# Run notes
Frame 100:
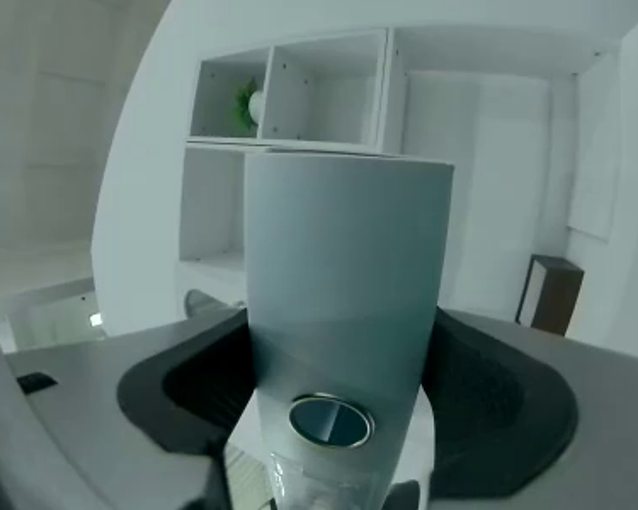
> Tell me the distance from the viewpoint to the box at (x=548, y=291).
48.5 centimetres
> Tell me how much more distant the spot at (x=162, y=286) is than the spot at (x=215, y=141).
74.7 centimetres
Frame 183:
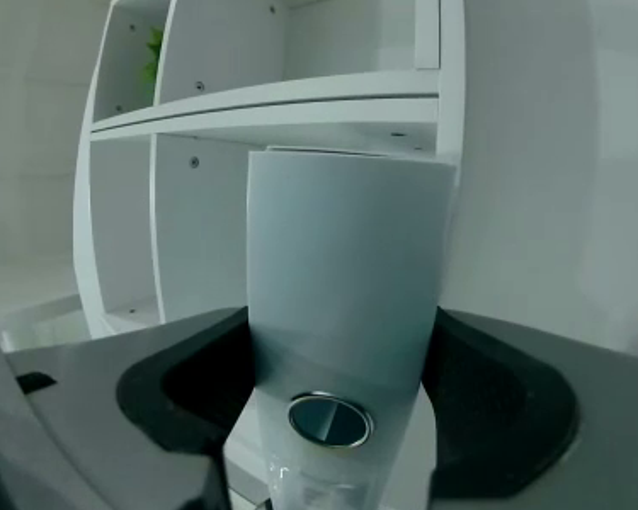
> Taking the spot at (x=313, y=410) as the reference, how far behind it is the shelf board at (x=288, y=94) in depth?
7.0 centimetres
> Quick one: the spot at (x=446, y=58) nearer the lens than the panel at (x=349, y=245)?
no
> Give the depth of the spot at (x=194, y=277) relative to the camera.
37.3 centimetres
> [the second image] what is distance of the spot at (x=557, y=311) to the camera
30.9 centimetres
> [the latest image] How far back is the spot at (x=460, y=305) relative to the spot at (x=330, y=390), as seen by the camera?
29.5 centimetres
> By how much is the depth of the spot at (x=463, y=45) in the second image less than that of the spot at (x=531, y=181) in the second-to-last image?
43.9 centimetres
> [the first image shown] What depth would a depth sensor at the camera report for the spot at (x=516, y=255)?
60.8 centimetres
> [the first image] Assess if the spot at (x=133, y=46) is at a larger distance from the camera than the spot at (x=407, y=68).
yes
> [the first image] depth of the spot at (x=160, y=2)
269.1 centimetres
